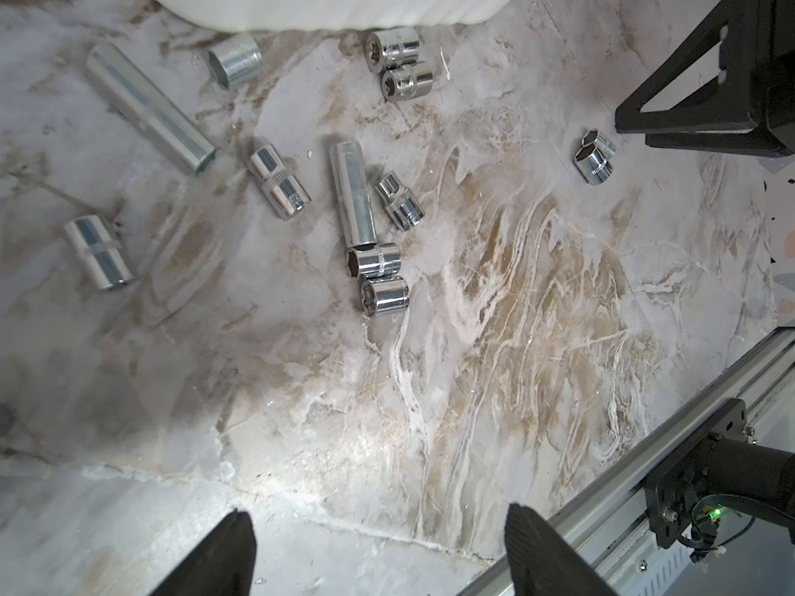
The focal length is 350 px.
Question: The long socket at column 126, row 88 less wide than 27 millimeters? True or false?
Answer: True.

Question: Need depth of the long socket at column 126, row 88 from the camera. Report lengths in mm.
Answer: 134 millimeters.

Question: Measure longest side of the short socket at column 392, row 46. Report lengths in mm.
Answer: 30 millimeters.

